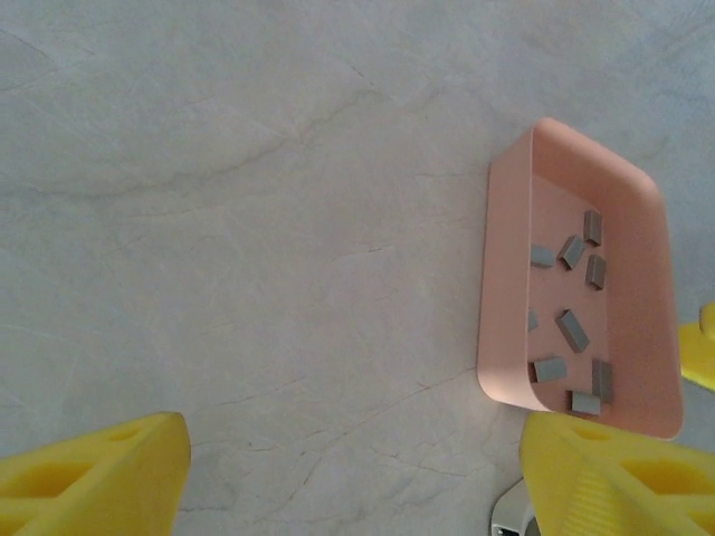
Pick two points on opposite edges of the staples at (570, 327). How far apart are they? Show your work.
Actual span ≈ 3.0 cm
Endpoints: (561, 313), (584, 350)
Span in pixels = √((584 - 561)² + (350 - 313)²) = 44 px
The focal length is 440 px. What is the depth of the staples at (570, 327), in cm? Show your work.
Distance = focal length · actual span / span in pixels = 440 · 3.0 / 44 = 30.0 cm
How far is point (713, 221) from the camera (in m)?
0.432
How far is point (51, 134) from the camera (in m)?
0.186
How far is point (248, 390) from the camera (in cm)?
19.6
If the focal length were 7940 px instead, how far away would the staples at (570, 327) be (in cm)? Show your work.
Distance = focal length · actual span / span in pixels = 7940 · 3.0 / 44 = 541.4 cm
